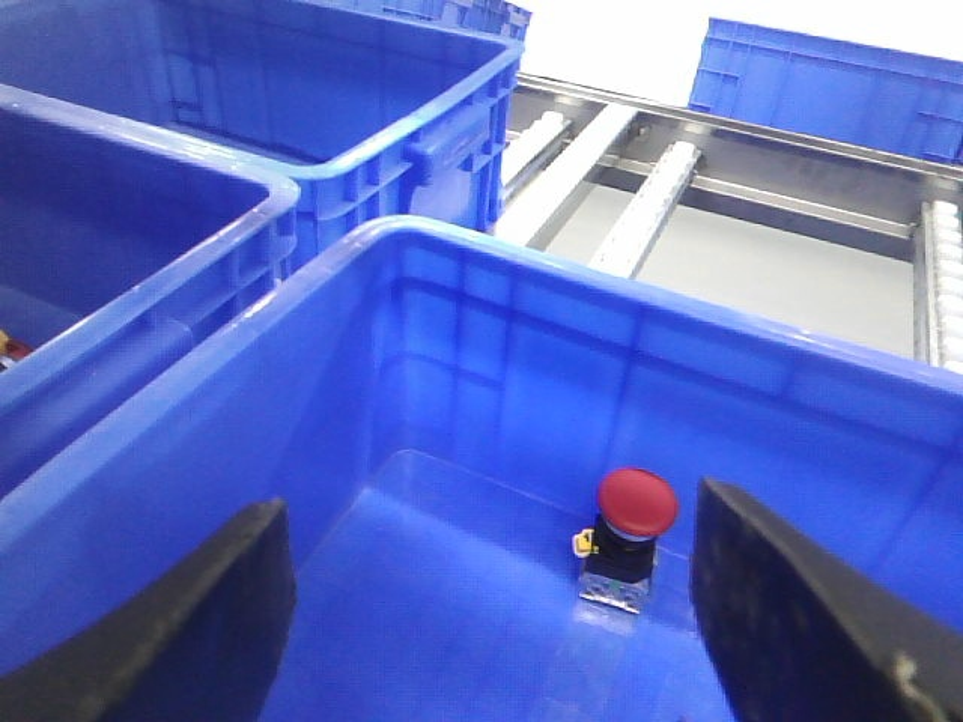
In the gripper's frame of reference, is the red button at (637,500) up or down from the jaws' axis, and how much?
118 mm down.
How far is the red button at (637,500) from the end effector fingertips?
242 mm.
